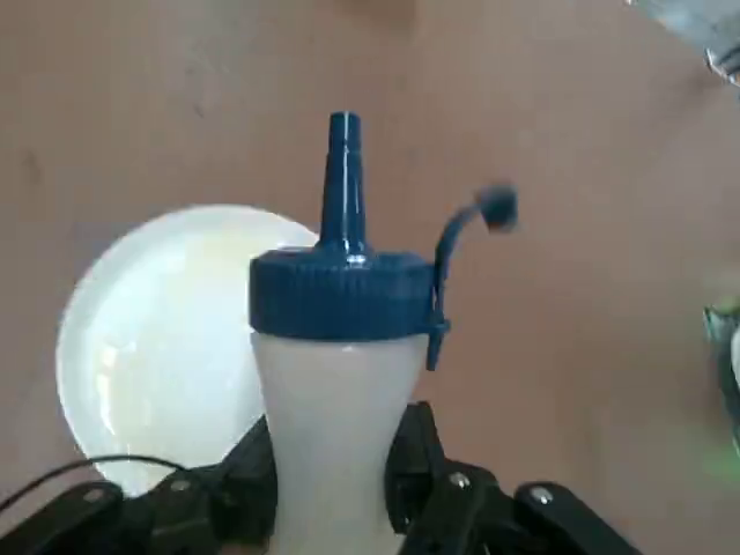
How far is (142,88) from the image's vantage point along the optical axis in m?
0.314

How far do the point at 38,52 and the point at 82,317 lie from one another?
18.9 cm

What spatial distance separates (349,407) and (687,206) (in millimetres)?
678

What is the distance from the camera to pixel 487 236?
1.364 ft

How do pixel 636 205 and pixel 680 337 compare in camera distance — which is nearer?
pixel 680 337

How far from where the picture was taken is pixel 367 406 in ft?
0.356

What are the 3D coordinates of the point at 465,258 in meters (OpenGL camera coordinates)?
(0.081, 0.021, -0.393)

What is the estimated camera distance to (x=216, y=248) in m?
0.283

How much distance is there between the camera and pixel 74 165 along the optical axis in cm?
27.6

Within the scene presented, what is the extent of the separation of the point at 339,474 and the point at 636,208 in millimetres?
569

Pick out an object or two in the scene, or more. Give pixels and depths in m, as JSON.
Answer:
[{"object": "plate", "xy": [162, 334], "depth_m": 0.255}, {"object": "bottle", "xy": [335, 382], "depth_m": 0.106}]

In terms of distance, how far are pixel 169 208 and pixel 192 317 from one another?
0.080 meters

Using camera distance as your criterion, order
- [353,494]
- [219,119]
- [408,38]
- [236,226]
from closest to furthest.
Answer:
[353,494], [236,226], [219,119], [408,38]

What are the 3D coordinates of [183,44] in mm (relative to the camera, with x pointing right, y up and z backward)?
(-147, 183, -342)

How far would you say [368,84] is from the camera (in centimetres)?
41.5

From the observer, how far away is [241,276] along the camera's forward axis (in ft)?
0.938

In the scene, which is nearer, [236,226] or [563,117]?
[236,226]

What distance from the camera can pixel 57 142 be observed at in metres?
0.276
